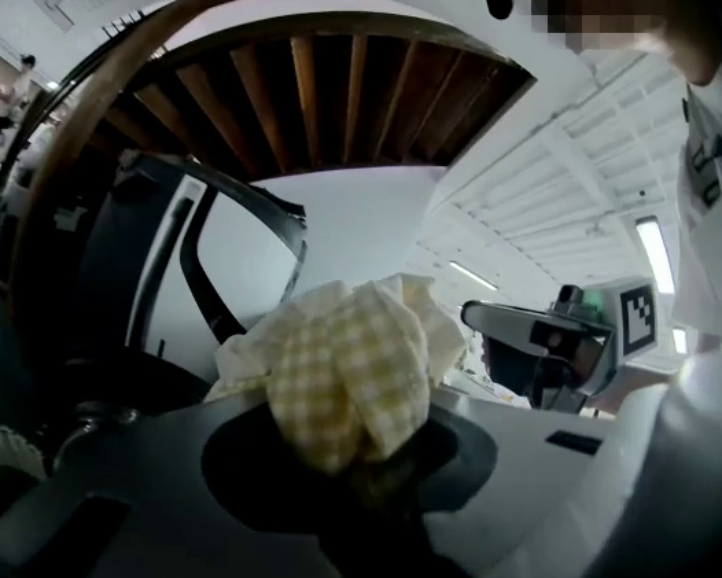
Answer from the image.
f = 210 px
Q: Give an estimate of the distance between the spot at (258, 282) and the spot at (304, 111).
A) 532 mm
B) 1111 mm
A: B) 1111 mm
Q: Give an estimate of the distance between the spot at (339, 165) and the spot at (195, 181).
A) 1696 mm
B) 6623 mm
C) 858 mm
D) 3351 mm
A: A) 1696 mm
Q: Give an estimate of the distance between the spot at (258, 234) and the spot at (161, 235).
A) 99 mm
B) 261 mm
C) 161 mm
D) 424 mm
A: B) 261 mm
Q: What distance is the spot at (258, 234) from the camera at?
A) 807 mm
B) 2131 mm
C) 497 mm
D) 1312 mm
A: C) 497 mm
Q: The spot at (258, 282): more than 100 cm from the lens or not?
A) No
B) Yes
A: A) No
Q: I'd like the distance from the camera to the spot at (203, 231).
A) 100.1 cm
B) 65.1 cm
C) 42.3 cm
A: C) 42.3 cm
